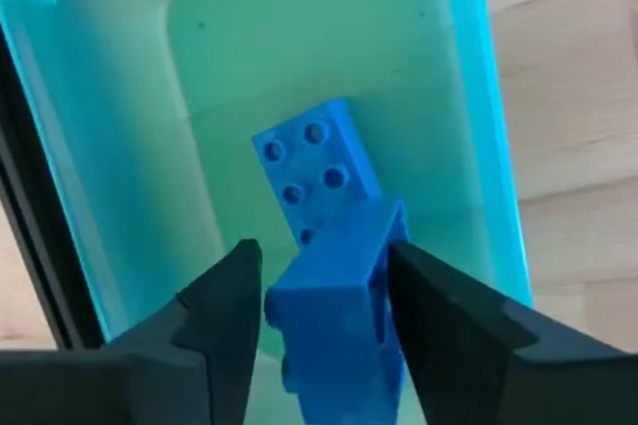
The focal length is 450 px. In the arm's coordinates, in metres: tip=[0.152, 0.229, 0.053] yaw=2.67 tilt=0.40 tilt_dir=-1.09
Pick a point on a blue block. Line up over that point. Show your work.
Blue block: at (337, 307)
Where the gripper would land: (321, 265)
Gap right in the image ≈ 0.009 m
Gap up in the image ≈ -0.001 m
Image right, in the arm's axes = (cos(yaw), sin(yaw)) = (cos(2.67), sin(2.67)) = (-0.891, 0.454)
Image up, in the arm's axes = (-sin(yaw), cos(yaw)) = (-0.454, -0.891)
Move = gap right × image right + gap up × image up = 0.009 × (-0.891, 0.454) + (-0.001) × (-0.454, -0.891) = (-0.008, 0.005) m
New position = tip + move = (0.152, 0.229) + (-0.008, 0.005) = (0.144, 0.234) m
Length of the move = √((-0.008)² + 0.005²) = 0.009 m
Lined up already (within 0.02 m)? 0.009 < 0.02, so yes
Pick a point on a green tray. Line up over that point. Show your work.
Green tray: at (138, 114)
Where the gripper would land: (321, 265)
Gap right in the image ≈ -0.095 m
Gap up in the image ≈ 0.041 m
Image right, in the arm's axes = (cos(yaw), sin(yaw)) = (cos(2.67), sin(2.67)) = (-0.891, 0.454)
Image up, in the arm's axes = (-sin(yaw), cos(yaw)) = (-0.454, -0.891)
Move = gap right × image right + gap up × image up = -0.095 × (-0.891, 0.454) + 0.041 × (-0.454, -0.891) = (0.066, -0.080) m
New position = tip + move = (0.152, 0.229) + (0.066, -0.080) = (0.218, 0.149) m
Length of the move = √(0.066² + (-0.080)²) = 0.104 m
Lined up already (within 0.02 m)? 0.104 ≥ 0.02, so no
